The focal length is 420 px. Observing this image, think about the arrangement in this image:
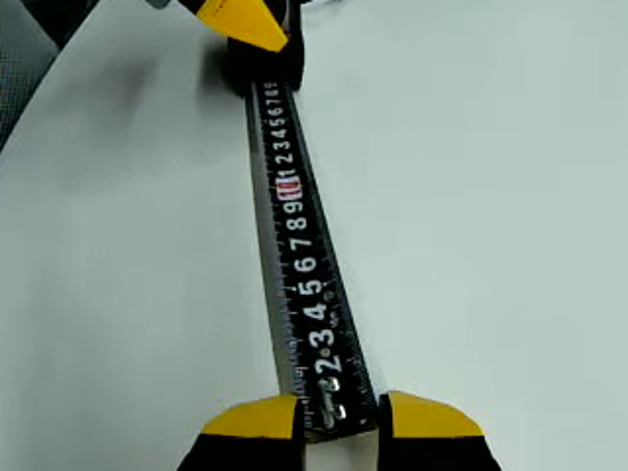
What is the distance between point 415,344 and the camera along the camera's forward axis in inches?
5.72

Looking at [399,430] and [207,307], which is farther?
[207,307]

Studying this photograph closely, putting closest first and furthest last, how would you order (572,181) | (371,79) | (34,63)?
1. (572,181)
2. (371,79)
3. (34,63)

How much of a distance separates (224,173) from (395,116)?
0.10 m

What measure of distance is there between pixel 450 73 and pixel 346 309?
19.9 centimetres

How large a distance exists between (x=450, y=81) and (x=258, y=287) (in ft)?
0.62

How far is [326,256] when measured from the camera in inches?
6.17

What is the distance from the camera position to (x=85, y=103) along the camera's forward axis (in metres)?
0.26

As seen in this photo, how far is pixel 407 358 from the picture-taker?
0.467ft

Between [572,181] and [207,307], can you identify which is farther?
[572,181]

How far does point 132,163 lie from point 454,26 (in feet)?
0.92

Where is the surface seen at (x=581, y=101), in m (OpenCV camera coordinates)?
(0.185, -0.089, 0.233)

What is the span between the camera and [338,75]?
10.34 inches

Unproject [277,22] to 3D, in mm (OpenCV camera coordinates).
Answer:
(-23, -122, 216)

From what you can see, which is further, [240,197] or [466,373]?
[240,197]

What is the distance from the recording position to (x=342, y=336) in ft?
0.42

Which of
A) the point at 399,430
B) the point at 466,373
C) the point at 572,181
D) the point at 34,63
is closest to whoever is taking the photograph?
the point at 399,430

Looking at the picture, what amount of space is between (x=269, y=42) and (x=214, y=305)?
14.5cm

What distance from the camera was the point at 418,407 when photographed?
97 millimetres

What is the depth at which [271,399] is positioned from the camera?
3.98 inches

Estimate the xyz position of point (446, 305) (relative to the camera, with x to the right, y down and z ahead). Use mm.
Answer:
(50, 28, 153)

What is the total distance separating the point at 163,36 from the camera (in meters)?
0.32

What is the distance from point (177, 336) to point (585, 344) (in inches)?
6.26
